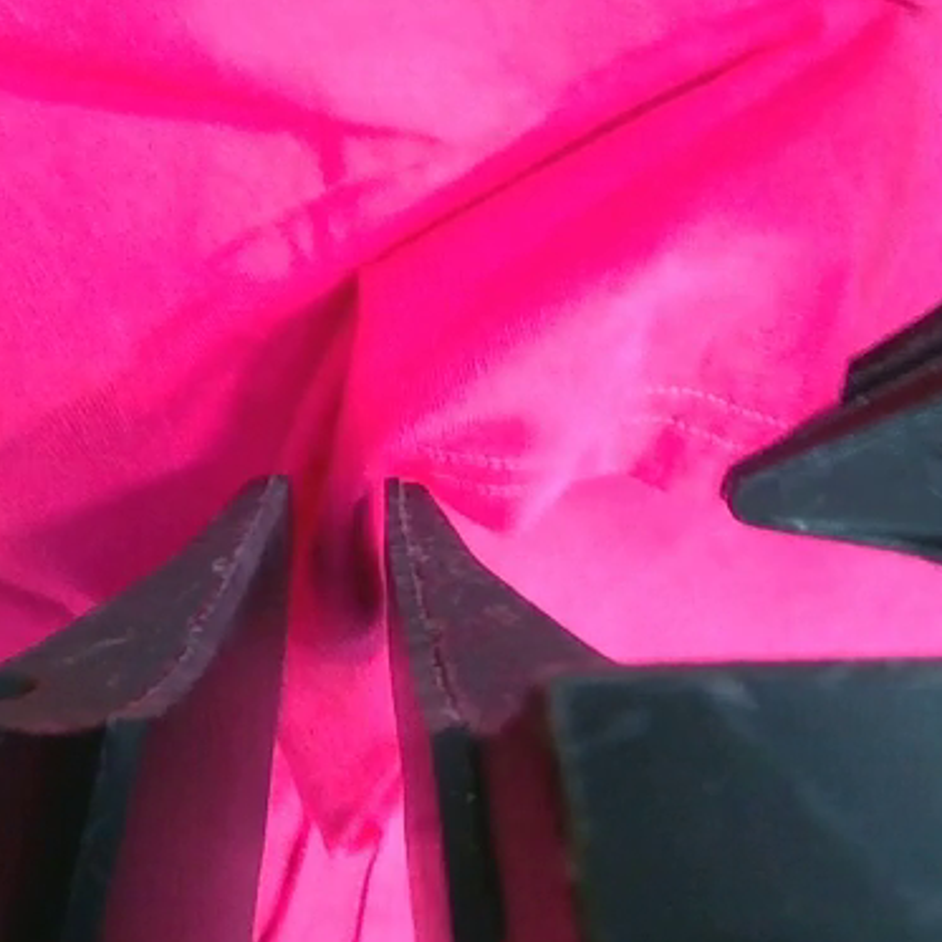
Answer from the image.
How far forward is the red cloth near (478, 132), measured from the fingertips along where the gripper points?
approximately 0.052 m

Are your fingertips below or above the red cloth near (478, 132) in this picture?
below

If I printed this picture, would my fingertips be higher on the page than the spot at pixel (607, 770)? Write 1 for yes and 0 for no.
1

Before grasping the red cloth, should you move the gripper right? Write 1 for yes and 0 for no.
1

